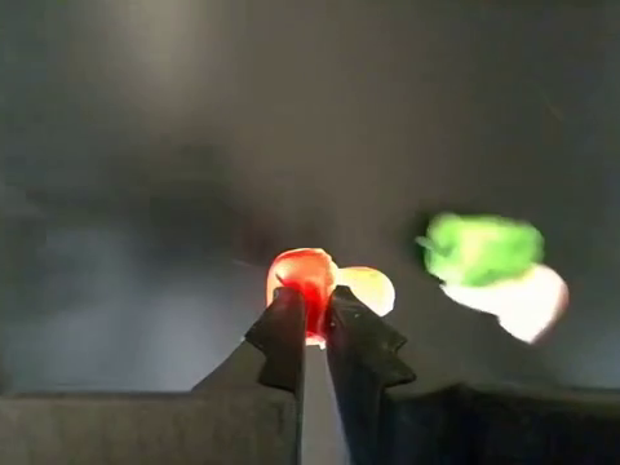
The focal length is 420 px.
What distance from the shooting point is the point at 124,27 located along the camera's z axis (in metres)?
0.111

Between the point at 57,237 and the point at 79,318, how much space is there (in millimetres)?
25

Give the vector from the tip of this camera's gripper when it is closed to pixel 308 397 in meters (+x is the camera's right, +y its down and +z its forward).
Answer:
(-0.002, 0.038, 0.036)

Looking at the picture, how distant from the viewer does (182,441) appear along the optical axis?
0.034 meters

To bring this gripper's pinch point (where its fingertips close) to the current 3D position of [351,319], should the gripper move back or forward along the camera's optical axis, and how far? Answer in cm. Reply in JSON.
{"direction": "back", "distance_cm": 2.6}

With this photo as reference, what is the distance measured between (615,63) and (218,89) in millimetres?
148

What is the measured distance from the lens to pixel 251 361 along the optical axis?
0.065 m

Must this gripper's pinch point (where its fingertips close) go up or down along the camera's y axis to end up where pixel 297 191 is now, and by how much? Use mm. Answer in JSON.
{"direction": "up", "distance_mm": 33}

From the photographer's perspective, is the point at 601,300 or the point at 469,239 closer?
the point at 469,239

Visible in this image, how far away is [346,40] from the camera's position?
0.430ft

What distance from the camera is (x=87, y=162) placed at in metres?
0.113

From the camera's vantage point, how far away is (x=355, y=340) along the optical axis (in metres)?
0.075

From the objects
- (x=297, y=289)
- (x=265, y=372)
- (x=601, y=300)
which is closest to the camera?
(x=265, y=372)

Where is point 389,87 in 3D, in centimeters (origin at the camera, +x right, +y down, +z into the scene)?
(2.5, -4.7, 13.8)

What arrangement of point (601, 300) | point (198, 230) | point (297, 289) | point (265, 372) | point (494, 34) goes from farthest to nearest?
point (601, 300) → point (494, 34) → point (198, 230) → point (297, 289) → point (265, 372)

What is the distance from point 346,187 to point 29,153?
9.4 centimetres

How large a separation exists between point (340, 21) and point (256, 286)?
0.087 meters

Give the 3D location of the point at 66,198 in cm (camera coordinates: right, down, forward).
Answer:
(-6.9, -1.0, 11.3)

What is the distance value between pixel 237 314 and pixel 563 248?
130 millimetres

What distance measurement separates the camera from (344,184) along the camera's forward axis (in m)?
0.138

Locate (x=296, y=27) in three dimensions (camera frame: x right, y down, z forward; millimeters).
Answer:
(-4, -61, 126)

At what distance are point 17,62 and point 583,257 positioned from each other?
207mm

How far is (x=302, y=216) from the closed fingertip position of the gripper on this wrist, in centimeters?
3.6

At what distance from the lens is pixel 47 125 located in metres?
0.109

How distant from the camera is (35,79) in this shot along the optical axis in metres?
0.106

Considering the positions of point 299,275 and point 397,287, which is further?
point 397,287

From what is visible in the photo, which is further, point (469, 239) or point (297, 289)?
point (469, 239)
